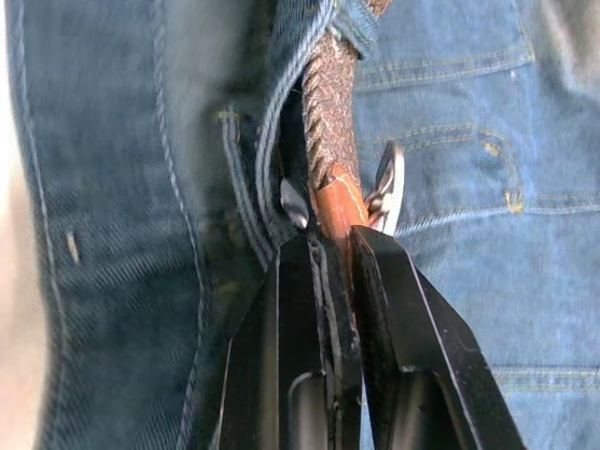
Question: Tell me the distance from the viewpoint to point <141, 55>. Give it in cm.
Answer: About 11.6cm

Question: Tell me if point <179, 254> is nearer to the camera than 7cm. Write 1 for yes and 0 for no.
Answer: 0

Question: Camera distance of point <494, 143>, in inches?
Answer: About 7.7in

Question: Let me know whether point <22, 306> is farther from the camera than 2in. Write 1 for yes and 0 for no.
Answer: 1

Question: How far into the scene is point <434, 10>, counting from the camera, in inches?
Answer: About 8.0in

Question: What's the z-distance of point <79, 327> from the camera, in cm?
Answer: About 9.6cm

